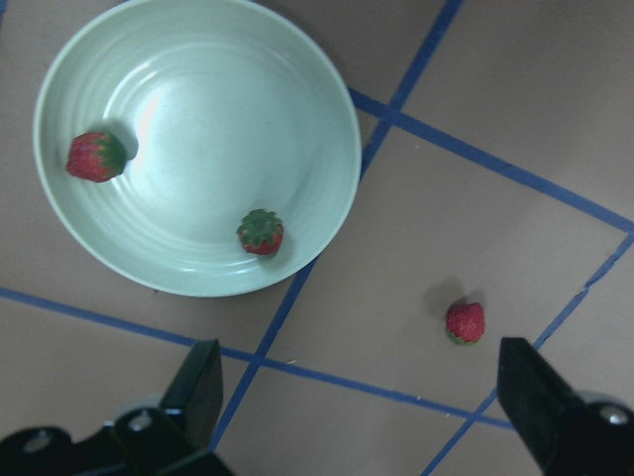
Input: The strawberry seen at (261, 232) or the plate seen at (230, 109) — which is the hand nearer to?
Output: the strawberry
